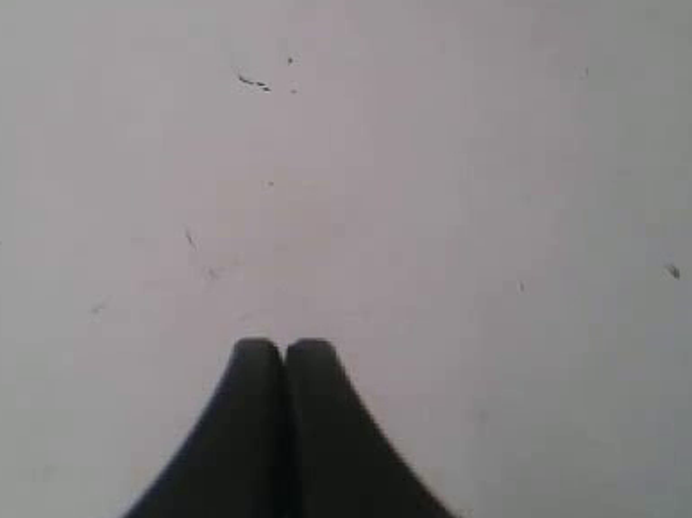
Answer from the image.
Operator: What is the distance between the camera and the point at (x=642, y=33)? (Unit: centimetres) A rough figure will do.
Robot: 30
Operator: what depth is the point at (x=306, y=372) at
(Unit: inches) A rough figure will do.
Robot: 4
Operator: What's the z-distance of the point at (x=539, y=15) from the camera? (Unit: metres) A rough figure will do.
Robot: 0.31
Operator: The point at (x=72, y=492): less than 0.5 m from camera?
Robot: yes
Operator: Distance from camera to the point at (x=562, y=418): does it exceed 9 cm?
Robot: yes
